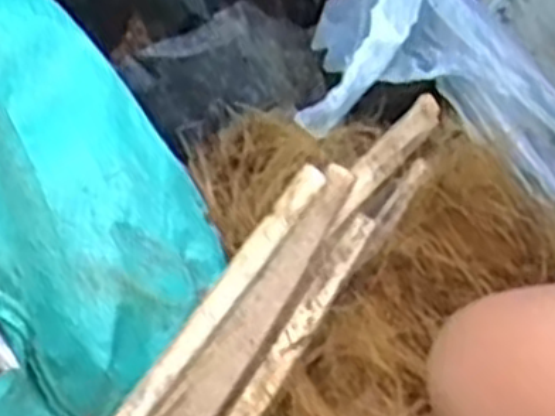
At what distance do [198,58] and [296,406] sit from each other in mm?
339

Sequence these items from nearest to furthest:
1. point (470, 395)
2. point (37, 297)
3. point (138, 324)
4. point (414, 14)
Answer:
point (470, 395) < point (37, 297) < point (138, 324) < point (414, 14)

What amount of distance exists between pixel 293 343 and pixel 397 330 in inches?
2.96

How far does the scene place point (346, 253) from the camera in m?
0.76

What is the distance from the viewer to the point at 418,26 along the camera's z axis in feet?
2.73

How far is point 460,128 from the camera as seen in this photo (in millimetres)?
838

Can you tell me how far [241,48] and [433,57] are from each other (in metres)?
0.18

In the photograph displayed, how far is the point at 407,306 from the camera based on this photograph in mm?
735

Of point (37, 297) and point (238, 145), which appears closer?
point (37, 297)

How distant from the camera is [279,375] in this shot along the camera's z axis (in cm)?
73.1

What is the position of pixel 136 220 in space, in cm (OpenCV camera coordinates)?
(-10.0, 0.8, 73.1)

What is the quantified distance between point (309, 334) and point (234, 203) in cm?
13.4

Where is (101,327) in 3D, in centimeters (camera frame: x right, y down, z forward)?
(-11.9, 8.1, 70.0)

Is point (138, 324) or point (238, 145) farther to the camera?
point (238, 145)

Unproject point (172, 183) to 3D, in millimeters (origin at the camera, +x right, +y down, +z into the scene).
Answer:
(-80, -19, 780)

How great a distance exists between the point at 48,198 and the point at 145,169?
8.6cm

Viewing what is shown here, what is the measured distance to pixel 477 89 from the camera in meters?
0.82

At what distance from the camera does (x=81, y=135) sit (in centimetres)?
74.3

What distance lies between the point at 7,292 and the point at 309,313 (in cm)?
22.9

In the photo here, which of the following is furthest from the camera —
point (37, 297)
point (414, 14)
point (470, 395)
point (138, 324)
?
point (414, 14)

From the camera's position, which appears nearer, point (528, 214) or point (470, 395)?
point (470, 395)

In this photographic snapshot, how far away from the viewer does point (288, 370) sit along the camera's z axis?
732 mm

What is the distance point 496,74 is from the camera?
81.0cm
